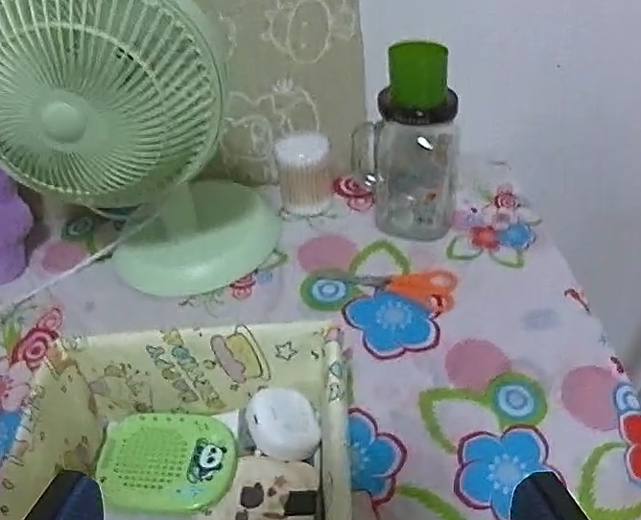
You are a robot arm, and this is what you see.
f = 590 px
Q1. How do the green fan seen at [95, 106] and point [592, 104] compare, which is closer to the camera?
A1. The green fan seen at [95, 106].

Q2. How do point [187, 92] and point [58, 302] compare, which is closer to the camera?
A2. Point [187, 92].

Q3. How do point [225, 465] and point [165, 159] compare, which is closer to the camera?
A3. Point [225, 465].

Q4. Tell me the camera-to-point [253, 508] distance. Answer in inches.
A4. Around 13 in.

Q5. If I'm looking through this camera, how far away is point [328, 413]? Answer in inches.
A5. Around 13 in.

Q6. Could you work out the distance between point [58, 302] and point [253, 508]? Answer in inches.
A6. Around 13 in.

